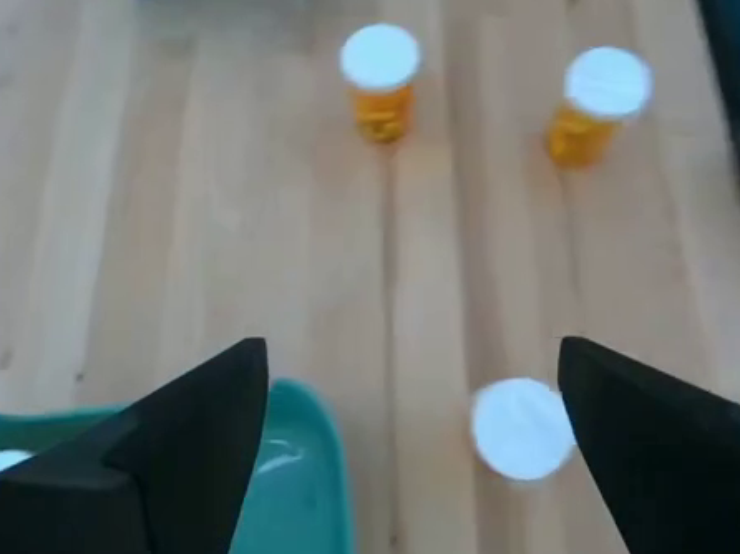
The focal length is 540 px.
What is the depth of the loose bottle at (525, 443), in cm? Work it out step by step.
True size ≈ 4.4 cm
Edge pixels: (504, 380), (537, 479)
Size in pixels = √((537 - 504)² + (479 - 380)²) = 104 px
Distance = focal length × true size / size in pixels = 540 × 4.4 / 104 = 22.8 cm
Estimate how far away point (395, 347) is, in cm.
32.0
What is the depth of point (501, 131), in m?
0.364
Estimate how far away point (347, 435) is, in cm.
30.5
